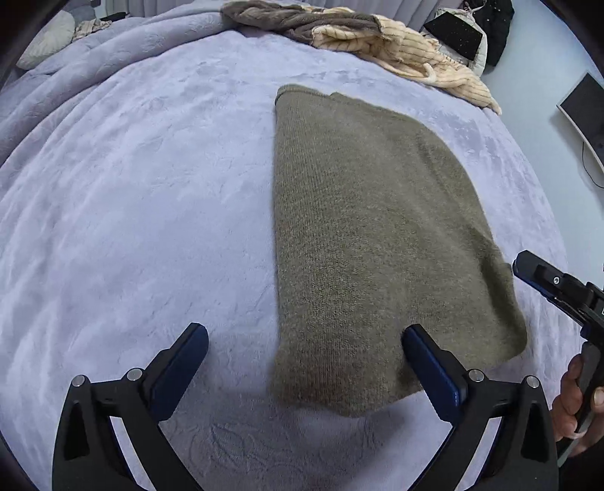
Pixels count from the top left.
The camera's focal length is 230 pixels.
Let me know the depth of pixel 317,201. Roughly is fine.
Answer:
Around 0.14 meters.
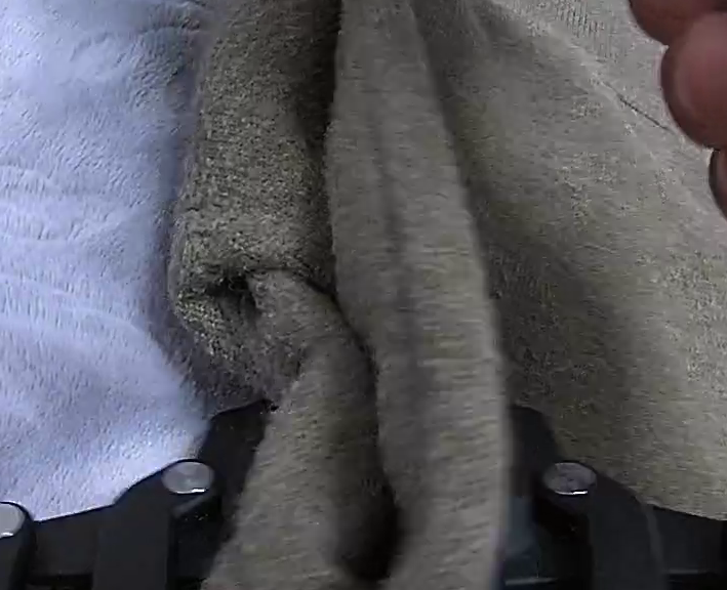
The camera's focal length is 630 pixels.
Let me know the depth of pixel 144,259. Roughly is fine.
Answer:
Around 0.10 meters.
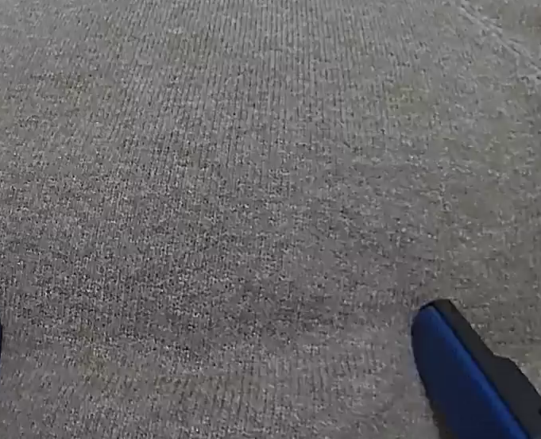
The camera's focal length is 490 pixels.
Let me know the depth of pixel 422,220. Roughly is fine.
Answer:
Around 0.11 meters.
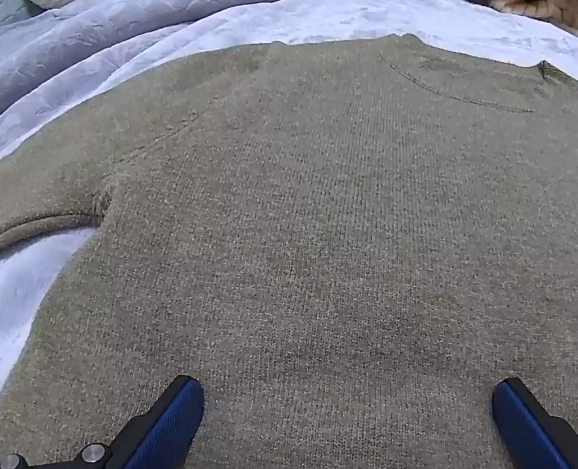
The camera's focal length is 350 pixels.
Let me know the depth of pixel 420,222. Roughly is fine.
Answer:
Around 0.12 meters.
